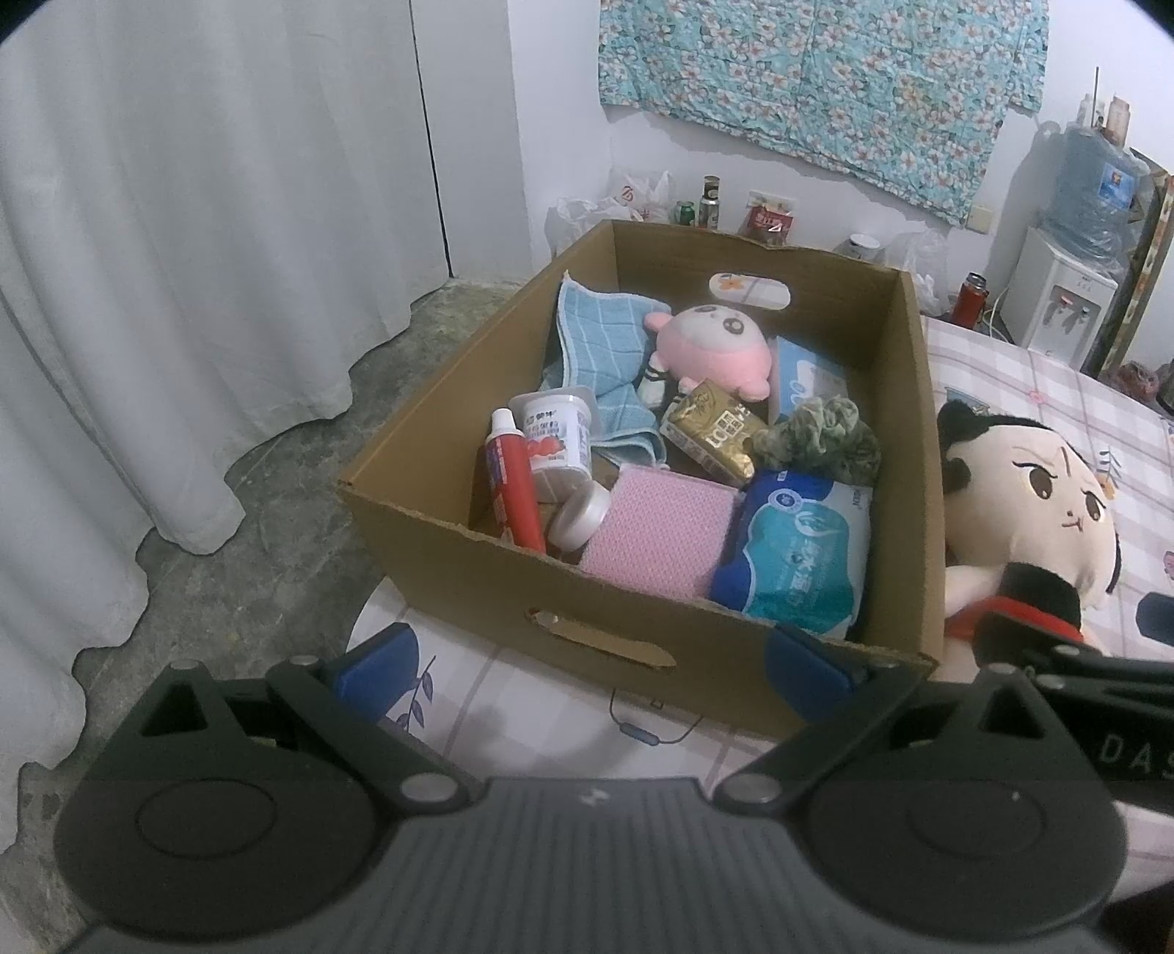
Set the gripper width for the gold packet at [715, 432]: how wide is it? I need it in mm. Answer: Close to 66 mm.
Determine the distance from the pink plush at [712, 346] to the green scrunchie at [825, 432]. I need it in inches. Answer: About 4.7 in.
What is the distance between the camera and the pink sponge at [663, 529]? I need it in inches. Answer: I'd say 13.1 in.
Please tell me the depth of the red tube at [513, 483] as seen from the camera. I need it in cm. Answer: Maybe 33.3 cm.
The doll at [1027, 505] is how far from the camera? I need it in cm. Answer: I'd estimate 23.9 cm.
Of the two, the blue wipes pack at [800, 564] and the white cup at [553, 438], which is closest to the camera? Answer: Should be the blue wipes pack.
